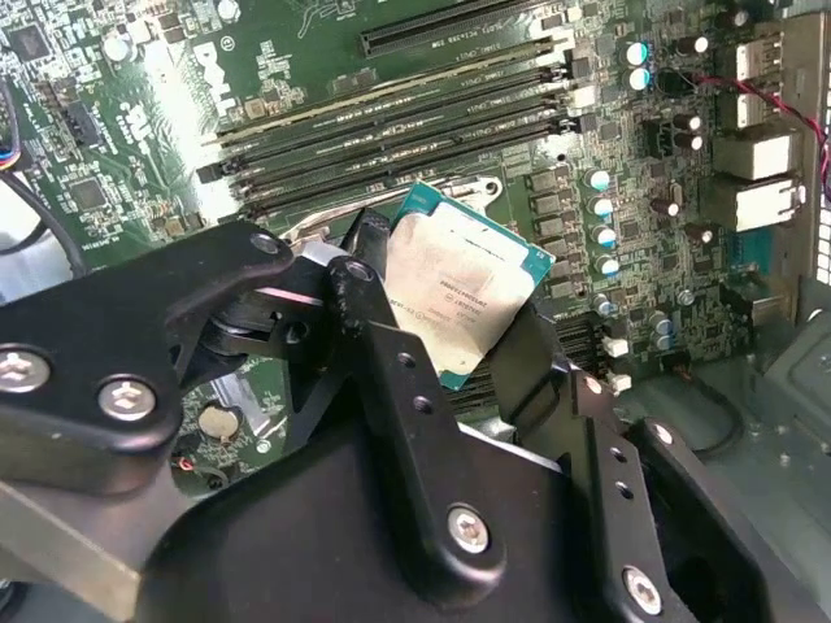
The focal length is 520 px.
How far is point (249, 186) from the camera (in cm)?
21.8
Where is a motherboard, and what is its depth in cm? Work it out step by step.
Location: (177, 117)
Opposite edges: (39, 195), (818, 195)
Span in the image = 818 - 39 = 779 px
Real span ≈ 32.0 cm
Distance = focal length · real span / span in the image = 520 · 32.0 / 779 = 21.4 cm
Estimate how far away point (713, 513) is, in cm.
9.6
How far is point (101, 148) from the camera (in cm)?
21.4
